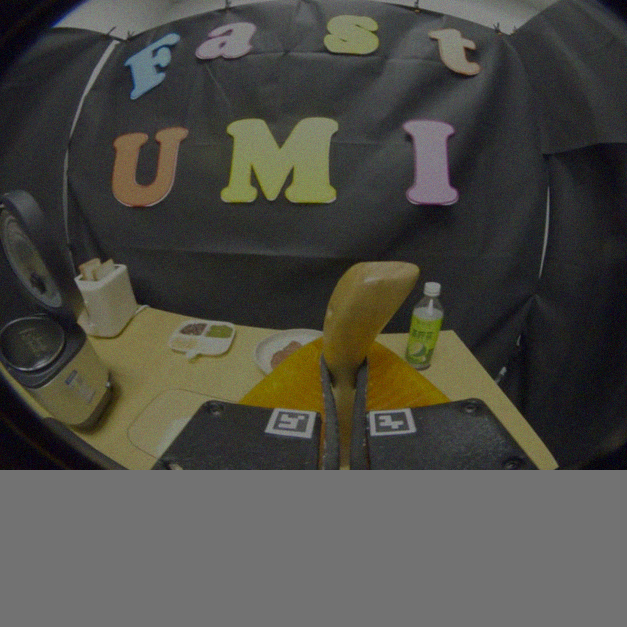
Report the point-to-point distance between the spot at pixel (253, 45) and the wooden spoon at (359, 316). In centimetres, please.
98.6 cm.

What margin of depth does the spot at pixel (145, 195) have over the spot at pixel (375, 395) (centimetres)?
64.6 cm.

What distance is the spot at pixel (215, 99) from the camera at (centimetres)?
70.6 cm.

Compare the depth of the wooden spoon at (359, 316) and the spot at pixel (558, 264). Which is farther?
The spot at pixel (558, 264).

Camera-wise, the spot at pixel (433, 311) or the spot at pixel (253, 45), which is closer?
The spot at pixel (433, 311).

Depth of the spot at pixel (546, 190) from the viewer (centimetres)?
62.2 cm.

